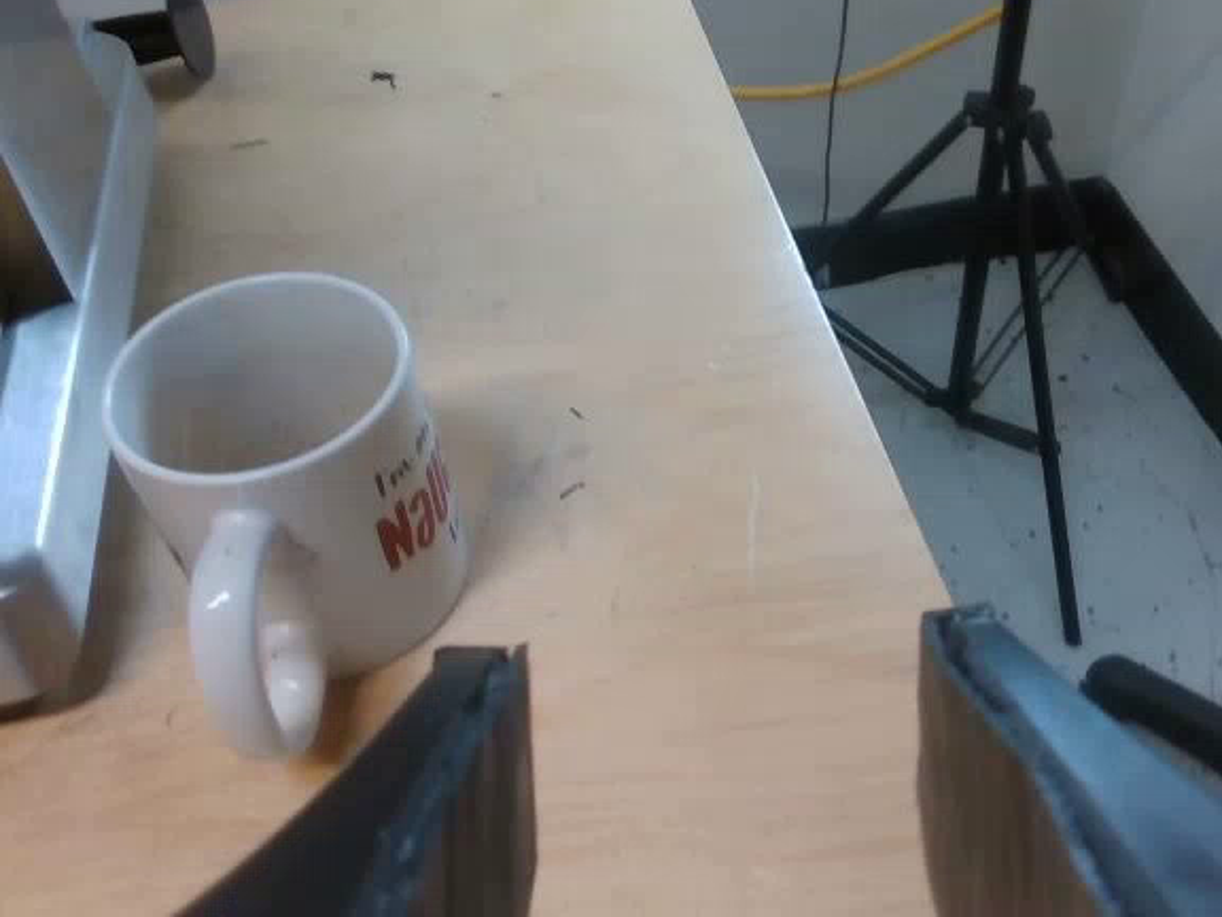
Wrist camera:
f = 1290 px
Q: Check whether the mug measures more than 5 cm from side to side. Write 1 for yes and 0 for no.
A: 1
Q: What would a ruler say the mug is, lengthwise?
A: Around 12.1 cm.
Q: How much is the distance from the mug at pixel (276,472) to the table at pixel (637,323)?
A: Around 20.3 cm.
Q: Between the mug and the table, which is at greater depth?
A: The table.
